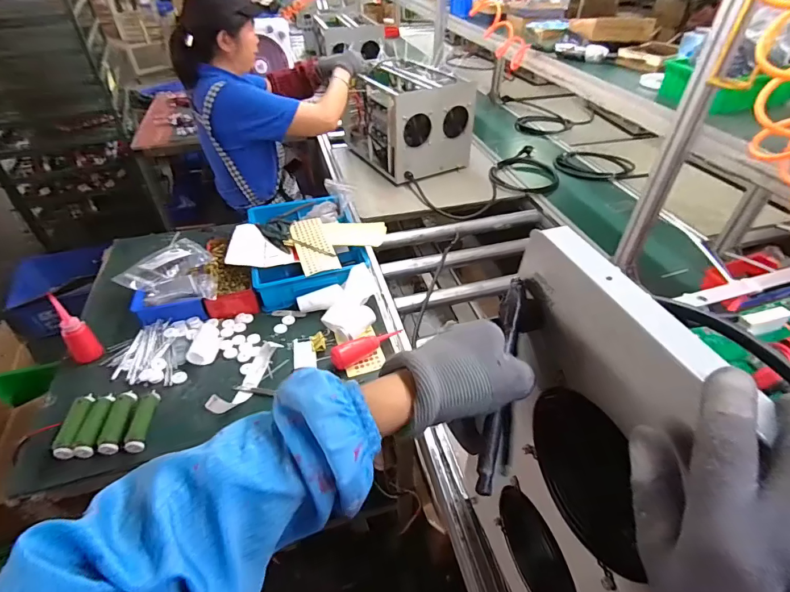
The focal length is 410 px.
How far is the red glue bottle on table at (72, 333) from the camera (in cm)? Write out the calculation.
Edges: (47, 294), (93, 361)
True span ≈ 16.3 cm
Apparent span = √((93 − 47)² + (361 − 294)²) = 81 px
Depth = focal length × true span ÷ apparent span = 410 × 16.3 ÷ 81 = 82.5 cm
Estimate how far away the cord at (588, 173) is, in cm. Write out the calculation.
Edges: (554, 161), (648, 174)
True span ≈ 36.9 cm
Apparent span = √((648 − 554)² + (174 − 161)²) = 95 px
Depth = focal length × true span ÷ apparent span = 410 × 36.9 ÷ 95 = 159.3 cm
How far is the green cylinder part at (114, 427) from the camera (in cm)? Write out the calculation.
Edges: (127, 391), (104, 455)
True span ≈ 12.1 cm
Apparent span = √((127 − 104)² + (455 − 391)²) = 68 px
Depth = focal length × true span ÷ apparent span = 410 × 12.1 ÷ 68 = 73.0 cm
